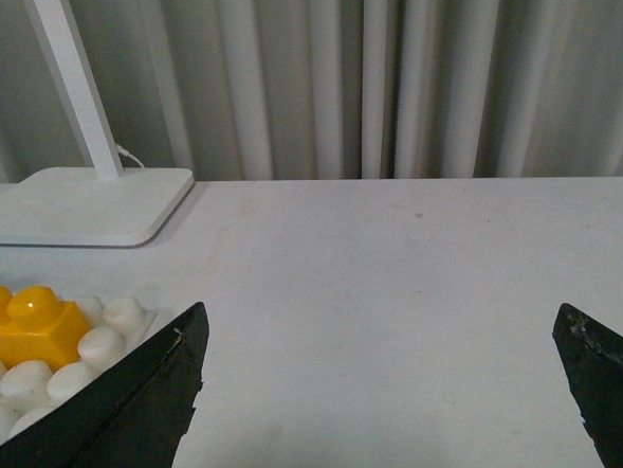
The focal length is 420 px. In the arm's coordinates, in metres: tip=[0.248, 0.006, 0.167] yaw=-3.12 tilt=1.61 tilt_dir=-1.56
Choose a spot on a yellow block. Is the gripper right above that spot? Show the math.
Yellow block: at (37, 321)
Where the gripper would land: below the picture
Offset right in the picture ≈ -0.194 m
Offset up in the picture ≈ 0.118 m
Picture right, in the arm's axes = (cos(yaw), sin(yaw)) = (cos(-3.12), sin(-3.12)) = (-1.000, -0.022)
Picture up, in the arm's axes = (-sin(yaw), cos(yaw)) = (0.022, -1.000)
Move = offset right × picture right + offset up × picture up = -0.194 × (-1.000, -0.022) + 0.118 × (0.022, -1.000) = (0.197, -0.114) m
New position = tip + move = (0.248, 0.006) + (0.197, -0.114) = (0.445, -0.108) m
Distance to move = √(0.197² + (-0.114)²) = 0.228 m
Lined up (within 0.02 m)? 0.228 ≥ 0.02, so no
